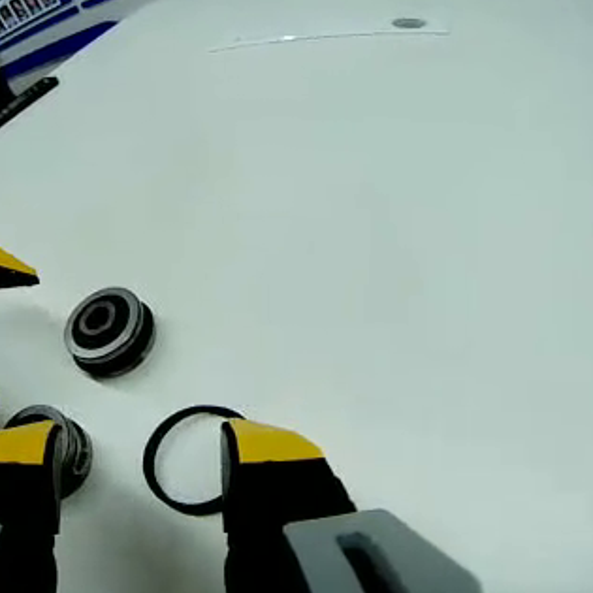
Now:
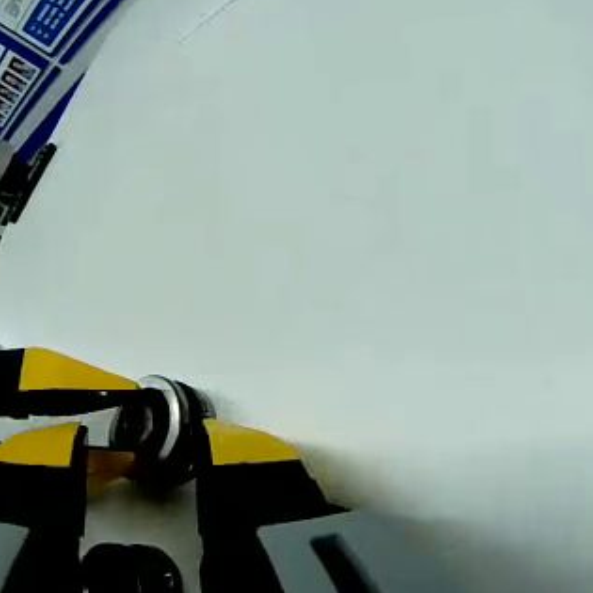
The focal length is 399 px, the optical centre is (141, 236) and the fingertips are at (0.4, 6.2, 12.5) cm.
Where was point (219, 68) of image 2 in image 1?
[236, 92]
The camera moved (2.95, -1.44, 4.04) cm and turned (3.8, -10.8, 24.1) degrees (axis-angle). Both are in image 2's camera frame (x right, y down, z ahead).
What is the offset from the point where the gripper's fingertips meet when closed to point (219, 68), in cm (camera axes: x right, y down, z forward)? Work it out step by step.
Same point in image 1: (236, 92)
Lens distortion: too large to triangulate
Depth ≈ 28.9 cm
Right of the camera ≈ 6.1 cm
Down from the camera ≈ -13.2 cm
Offset = (right, down, depth) - fingertips = (6.1, -13.2, 28.9) - (0.4, 6.2, 12.5) = (5.7, -19.4, 16.4) cm
If I closed now, would that point be between the fingertips? no
